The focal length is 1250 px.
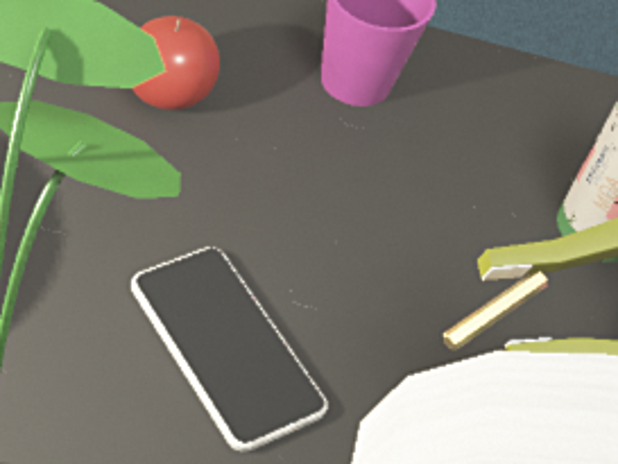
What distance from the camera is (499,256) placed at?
0.52 m

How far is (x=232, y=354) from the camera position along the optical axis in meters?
0.81

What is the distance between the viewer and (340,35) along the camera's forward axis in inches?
36.97

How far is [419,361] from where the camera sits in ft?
2.78

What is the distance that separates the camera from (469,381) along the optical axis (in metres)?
0.26

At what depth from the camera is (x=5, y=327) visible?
466mm

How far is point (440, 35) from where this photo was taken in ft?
3.49

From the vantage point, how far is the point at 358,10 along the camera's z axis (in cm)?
99.2

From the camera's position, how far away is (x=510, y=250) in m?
0.52
